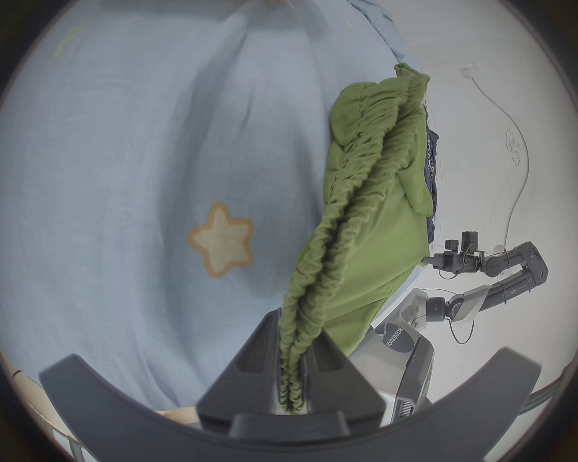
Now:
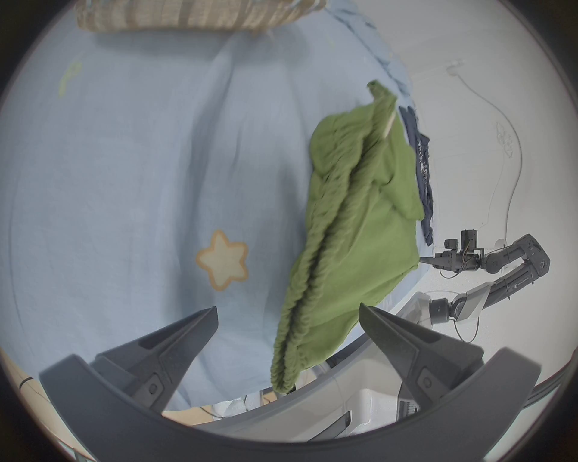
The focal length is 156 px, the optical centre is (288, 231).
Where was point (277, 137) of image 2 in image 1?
[294, 103]
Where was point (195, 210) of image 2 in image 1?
[191, 175]
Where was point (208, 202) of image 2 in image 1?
[207, 167]
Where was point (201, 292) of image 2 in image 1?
[193, 279]
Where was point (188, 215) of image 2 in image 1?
[181, 181]
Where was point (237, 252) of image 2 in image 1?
[241, 231]
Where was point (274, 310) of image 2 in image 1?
[279, 302]
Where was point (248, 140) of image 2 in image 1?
[261, 101]
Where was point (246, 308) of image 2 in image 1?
[247, 300]
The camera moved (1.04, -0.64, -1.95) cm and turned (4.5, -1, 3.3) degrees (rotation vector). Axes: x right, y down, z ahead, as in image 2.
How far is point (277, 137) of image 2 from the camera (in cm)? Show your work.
Same point in image 1: (294, 103)
Lens distortion: too large to triangulate
Estimated depth ≈ 12.4 cm
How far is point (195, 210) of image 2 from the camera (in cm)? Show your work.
Same point in image 1: (191, 175)
Lens distortion: too large to triangulate
Estimated depth ≈ 9.0 cm
